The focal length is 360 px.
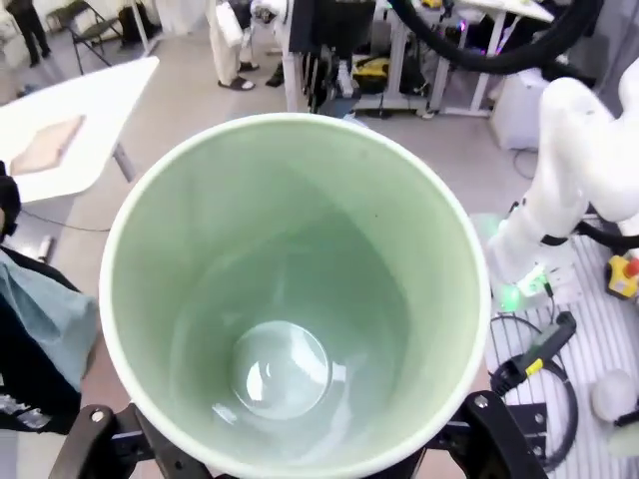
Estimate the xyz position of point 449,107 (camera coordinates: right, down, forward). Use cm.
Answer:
(88.8, -90.4, 210.9)

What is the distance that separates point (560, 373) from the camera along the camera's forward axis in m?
0.558

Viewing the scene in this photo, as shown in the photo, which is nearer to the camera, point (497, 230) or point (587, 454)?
point (587, 454)

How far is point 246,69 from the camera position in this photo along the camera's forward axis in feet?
8.089

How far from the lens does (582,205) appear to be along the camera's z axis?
0.467 meters

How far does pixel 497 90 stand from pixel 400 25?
942mm

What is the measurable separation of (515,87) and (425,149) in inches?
25.16

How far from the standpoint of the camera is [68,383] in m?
0.453

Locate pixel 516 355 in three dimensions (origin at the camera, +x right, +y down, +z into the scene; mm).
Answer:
(378, 200, 577)

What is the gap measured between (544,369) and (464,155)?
1593 millimetres

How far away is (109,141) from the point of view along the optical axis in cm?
77.5

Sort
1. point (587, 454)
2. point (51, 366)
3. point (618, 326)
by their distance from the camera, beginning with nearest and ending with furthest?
point (51, 366)
point (587, 454)
point (618, 326)

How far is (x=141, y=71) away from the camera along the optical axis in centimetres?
96.0

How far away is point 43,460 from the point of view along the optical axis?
3.491ft

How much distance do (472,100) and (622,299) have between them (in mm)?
1795

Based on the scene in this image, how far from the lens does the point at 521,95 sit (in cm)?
158.4

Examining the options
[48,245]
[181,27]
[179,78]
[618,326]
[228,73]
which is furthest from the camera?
[181,27]

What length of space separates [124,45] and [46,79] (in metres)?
0.925

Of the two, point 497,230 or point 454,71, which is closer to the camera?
point 497,230

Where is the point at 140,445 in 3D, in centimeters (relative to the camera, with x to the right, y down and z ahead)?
(-5.0, 5.8, 8.6)

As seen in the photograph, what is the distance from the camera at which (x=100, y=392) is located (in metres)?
0.446

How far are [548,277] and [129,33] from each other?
3992 millimetres

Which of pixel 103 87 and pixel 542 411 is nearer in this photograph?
pixel 542 411
